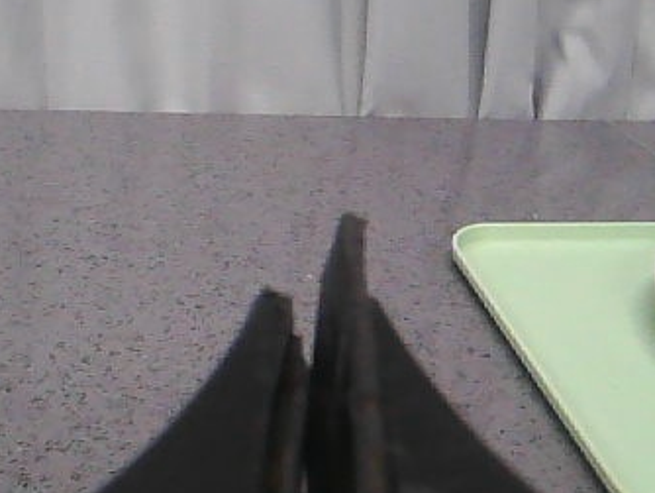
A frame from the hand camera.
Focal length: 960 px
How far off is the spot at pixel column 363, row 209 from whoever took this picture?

Somewhere near 652mm.

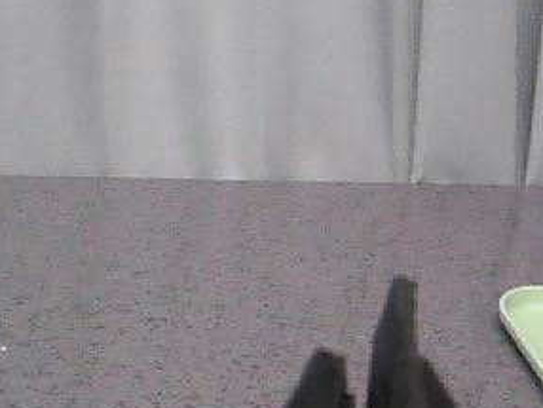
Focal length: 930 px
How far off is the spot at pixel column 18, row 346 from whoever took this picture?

Somewhere near 533mm.

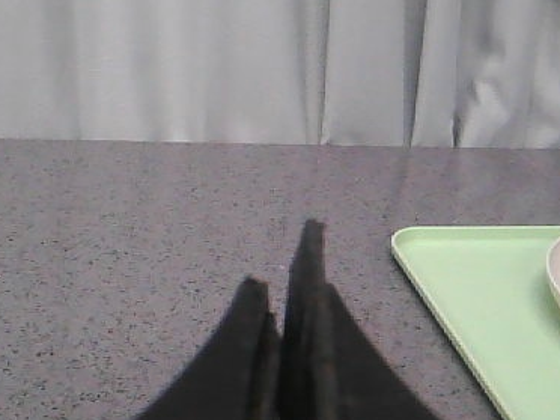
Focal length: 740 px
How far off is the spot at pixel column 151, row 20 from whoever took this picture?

Somewhere near 737mm.

